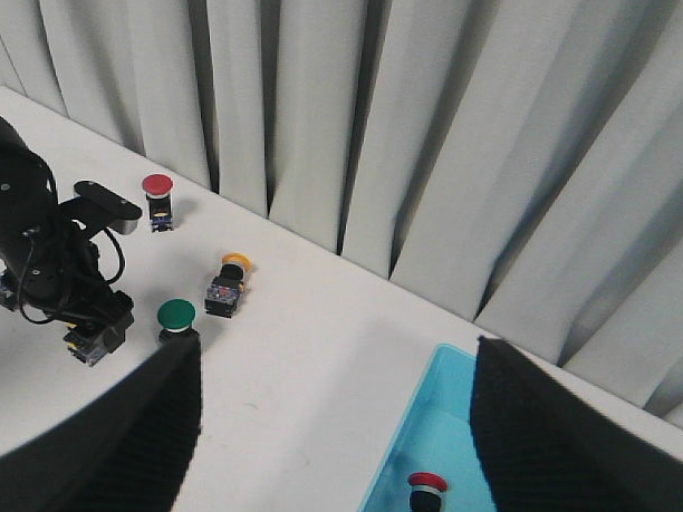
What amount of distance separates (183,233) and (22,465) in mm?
724

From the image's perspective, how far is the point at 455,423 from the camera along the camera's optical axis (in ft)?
2.033

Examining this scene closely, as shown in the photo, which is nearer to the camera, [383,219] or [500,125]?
[500,125]

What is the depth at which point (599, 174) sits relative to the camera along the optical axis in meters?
0.497

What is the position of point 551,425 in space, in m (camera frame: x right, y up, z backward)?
(0.031, -0.025, -0.081)

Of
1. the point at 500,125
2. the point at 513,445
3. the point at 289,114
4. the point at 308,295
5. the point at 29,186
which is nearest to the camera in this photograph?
the point at 513,445

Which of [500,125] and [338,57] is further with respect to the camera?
[338,57]

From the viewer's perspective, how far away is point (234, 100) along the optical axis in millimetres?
668

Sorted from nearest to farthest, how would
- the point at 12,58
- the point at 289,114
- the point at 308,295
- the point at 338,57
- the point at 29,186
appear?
the point at 29,186 < the point at 338,57 < the point at 289,114 < the point at 308,295 < the point at 12,58

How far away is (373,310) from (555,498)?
2.127ft

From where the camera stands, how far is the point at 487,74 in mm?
494

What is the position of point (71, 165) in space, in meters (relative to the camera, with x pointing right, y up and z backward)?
(-0.405, 0.136, -0.825)

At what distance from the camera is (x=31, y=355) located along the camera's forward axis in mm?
608

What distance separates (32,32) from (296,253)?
50.4cm

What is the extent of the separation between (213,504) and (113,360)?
7.82 inches

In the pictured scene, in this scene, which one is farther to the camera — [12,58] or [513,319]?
[12,58]

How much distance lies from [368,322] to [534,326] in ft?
0.670

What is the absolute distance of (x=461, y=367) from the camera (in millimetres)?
574

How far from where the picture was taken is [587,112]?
0.502m

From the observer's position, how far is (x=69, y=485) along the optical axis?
0.063 metres

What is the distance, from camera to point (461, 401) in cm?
60.5

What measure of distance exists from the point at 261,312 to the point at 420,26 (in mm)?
385

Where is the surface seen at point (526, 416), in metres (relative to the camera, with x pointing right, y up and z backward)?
(0.030, -0.026, -0.090)
